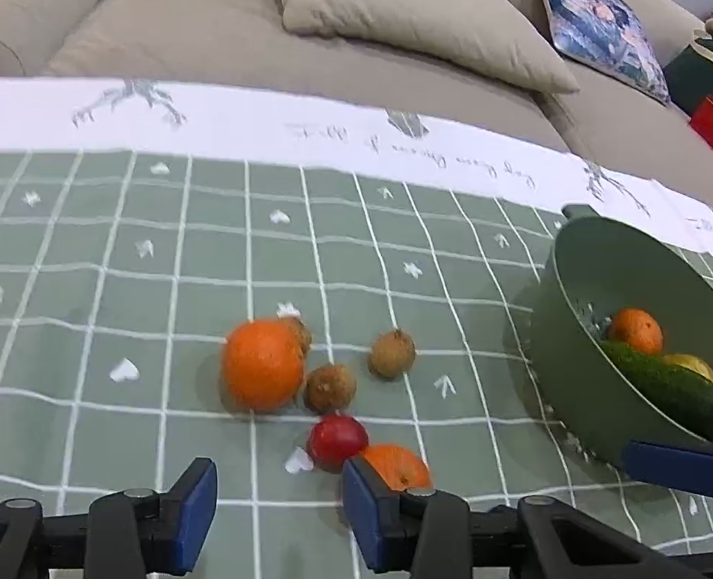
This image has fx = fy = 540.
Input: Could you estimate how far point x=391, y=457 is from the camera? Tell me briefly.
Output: The camera sees point x=391, y=457 at a depth of 24.3 cm.
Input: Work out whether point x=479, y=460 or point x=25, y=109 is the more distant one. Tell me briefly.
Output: When point x=479, y=460 and point x=25, y=109 are compared by camera distance, the farther is point x=25, y=109.
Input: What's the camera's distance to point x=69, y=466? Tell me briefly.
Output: The estimated depth of point x=69, y=466 from the camera is 22.5 cm.
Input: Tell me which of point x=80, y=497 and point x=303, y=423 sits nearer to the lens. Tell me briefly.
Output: Between point x=80, y=497 and point x=303, y=423, the one more in the foreground is point x=80, y=497.
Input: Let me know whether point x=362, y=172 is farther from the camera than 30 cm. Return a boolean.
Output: true
